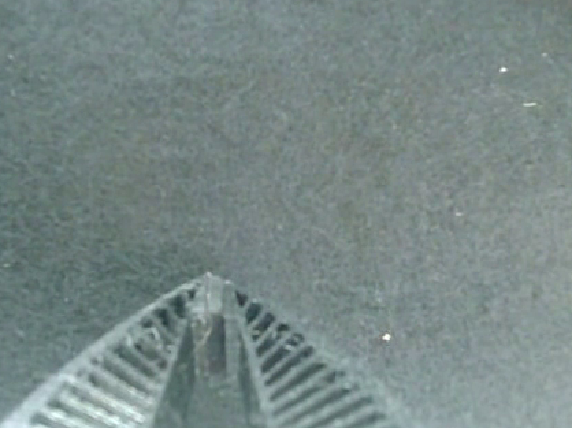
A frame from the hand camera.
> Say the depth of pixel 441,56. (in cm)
~16.2 centimetres
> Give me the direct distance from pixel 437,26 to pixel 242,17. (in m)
~0.051 metres
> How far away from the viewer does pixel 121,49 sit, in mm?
~165 millimetres
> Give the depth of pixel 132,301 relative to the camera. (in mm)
~156 millimetres
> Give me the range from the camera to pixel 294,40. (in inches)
~6.4 inches
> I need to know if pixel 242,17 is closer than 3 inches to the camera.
no
